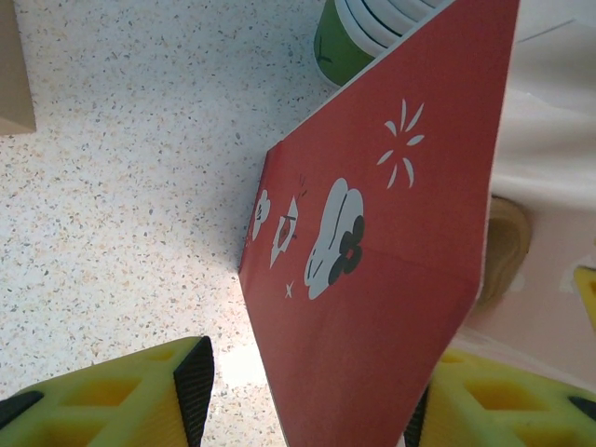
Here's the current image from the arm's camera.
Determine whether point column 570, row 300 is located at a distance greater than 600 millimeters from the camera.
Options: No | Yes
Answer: No
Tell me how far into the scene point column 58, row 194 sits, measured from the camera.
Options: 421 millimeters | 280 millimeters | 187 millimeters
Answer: 280 millimeters
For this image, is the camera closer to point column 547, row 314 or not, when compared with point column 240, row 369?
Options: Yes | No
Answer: Yes
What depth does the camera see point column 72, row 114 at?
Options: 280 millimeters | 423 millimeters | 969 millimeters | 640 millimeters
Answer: 280 millimeters
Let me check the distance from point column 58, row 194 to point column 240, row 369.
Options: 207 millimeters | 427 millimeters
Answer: 207 millimeters
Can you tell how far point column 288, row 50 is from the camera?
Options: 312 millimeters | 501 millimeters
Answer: 312 millimeters
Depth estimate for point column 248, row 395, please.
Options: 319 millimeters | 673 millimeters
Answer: 319 millimeters
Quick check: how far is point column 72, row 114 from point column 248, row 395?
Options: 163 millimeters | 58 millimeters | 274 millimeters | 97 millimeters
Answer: 274 millimeters
